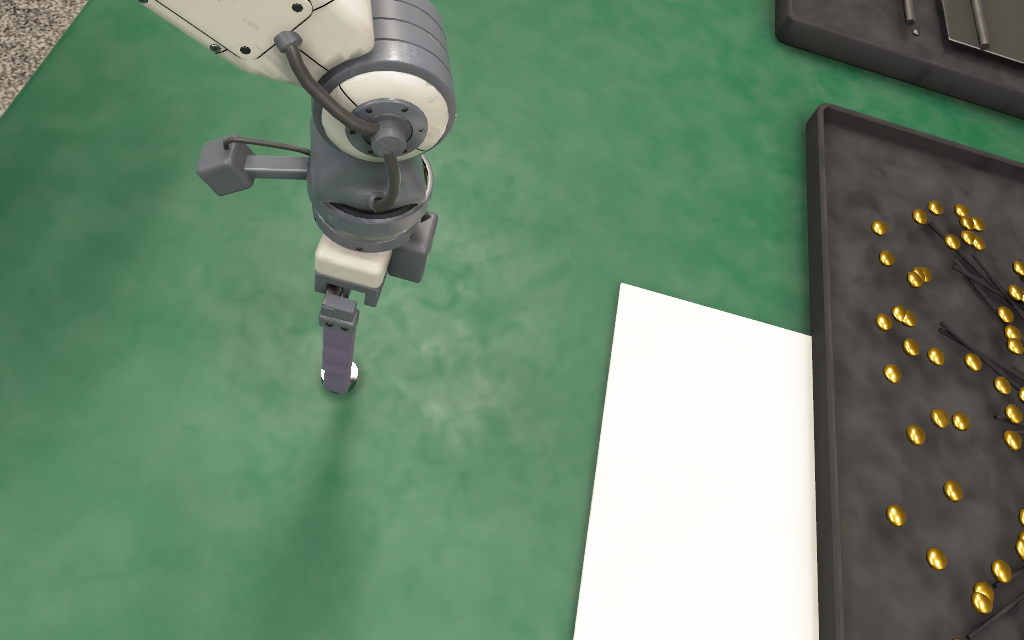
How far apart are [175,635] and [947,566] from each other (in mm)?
631

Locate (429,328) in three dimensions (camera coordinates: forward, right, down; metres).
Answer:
(0.719, -0.074, 0.008)

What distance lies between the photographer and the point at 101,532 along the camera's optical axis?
577 millimetres

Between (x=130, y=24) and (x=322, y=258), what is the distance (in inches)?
21.20

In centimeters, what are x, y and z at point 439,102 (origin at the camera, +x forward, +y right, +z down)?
(36.4, -3.3, -9.9)

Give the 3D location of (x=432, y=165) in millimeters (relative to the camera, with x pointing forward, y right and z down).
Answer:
(814, -81, -157)

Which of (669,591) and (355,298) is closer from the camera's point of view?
(669,591)

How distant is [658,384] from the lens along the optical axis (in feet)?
2.403

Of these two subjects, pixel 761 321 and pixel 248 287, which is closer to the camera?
pixel 248 287

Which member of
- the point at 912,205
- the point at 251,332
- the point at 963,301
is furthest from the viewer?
the point at 912,205

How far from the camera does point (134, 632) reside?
55.0 centimetres

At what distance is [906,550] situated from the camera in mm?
700

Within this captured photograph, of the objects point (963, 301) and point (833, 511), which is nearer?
point (833, 511)

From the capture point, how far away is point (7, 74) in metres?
1.707

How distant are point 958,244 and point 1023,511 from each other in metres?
0.299

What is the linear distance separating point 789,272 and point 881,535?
11.03 inches

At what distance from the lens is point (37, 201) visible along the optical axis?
2.292 feet

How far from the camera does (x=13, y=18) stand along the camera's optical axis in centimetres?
178.6

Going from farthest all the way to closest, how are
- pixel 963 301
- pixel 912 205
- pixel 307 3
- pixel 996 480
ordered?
pixel 912 205 > pixel 963 301 > pixel 996 480 > pixel 307 3

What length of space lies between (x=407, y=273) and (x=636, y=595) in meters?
0.324

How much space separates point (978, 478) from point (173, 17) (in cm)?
77.0

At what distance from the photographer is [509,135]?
0.858 metres

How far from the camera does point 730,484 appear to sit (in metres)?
0.697
